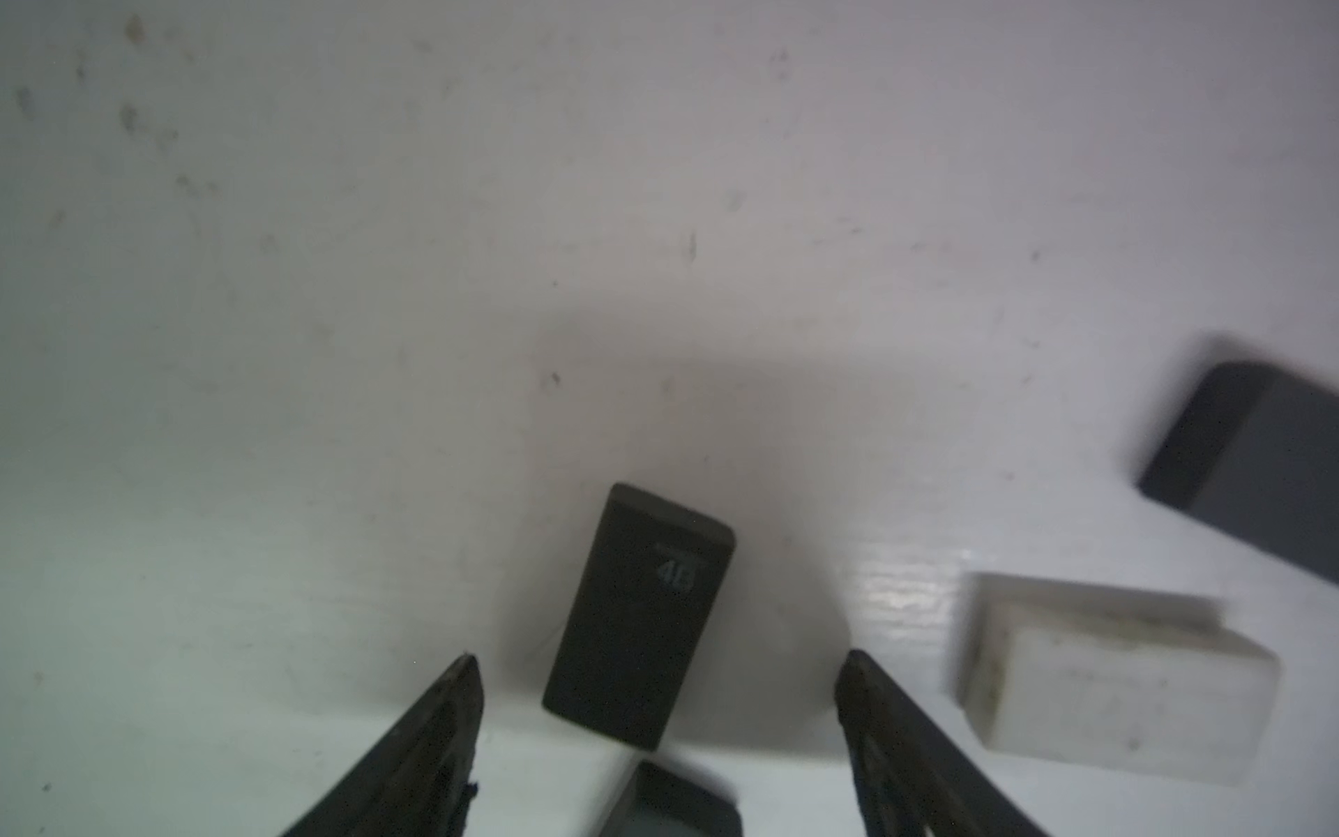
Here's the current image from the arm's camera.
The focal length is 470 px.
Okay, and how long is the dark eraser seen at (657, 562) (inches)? 1.8
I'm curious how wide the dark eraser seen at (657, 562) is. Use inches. 0.9
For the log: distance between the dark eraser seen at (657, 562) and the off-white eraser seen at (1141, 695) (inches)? 3.4
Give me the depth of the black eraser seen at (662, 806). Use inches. 3.7
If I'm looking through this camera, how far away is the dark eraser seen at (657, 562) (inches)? 3.3
